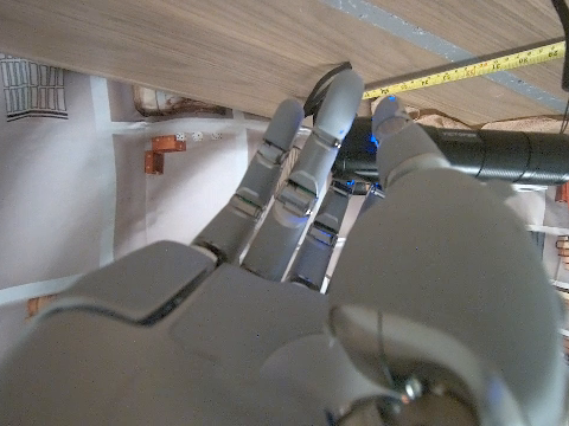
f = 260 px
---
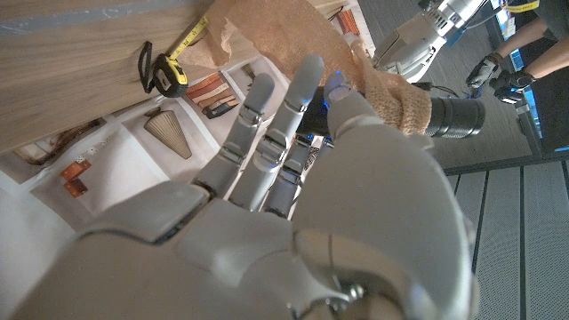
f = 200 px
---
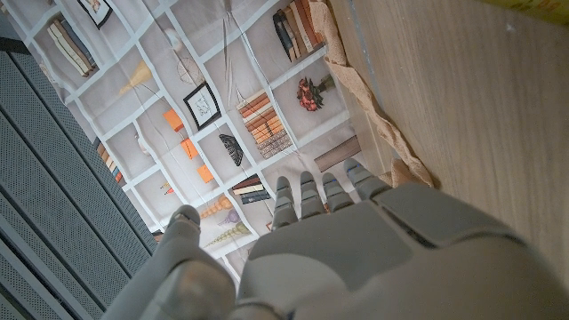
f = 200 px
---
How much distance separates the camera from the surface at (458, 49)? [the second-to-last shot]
150.5 centimetres
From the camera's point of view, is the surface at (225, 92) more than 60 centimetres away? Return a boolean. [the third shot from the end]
false
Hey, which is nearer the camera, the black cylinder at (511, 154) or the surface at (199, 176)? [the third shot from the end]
the black cylinder at (511, 154)
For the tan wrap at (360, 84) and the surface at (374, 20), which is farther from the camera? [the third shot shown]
the tan wrap at (360, 84)
